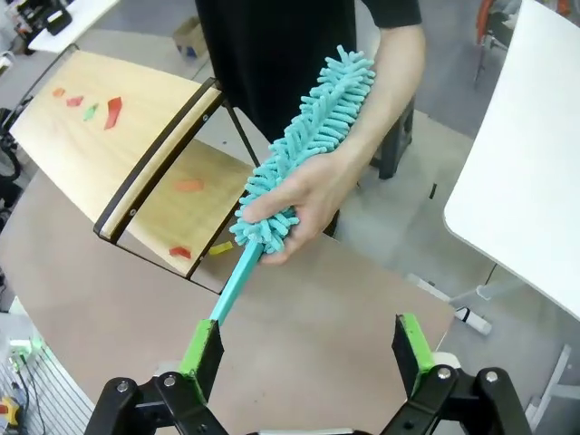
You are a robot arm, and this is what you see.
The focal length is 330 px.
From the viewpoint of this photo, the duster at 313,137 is 35.0 centimetres away.
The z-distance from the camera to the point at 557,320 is 117.5 centimetres.
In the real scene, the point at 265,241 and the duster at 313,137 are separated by 12.6 centimetres, point to point.
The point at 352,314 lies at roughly 56.3 centimetres from the camera.
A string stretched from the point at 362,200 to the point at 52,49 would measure 178.3 centimetres.
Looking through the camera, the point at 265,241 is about 32.3 centimetres away.
